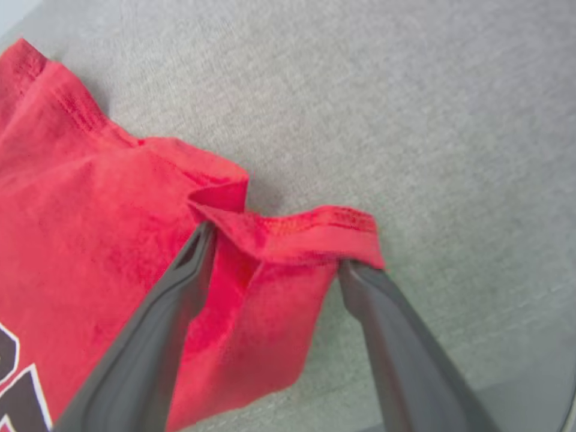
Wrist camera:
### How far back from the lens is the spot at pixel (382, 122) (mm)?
approximately 128 millimeters

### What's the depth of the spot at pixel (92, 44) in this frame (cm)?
approximately 21.3 centimeters

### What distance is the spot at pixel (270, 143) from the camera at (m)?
approximately 0.141 meters

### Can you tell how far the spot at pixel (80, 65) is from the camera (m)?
approximately 0.208 meters

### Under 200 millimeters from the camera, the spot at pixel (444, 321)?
yes

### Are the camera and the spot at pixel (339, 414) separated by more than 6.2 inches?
no

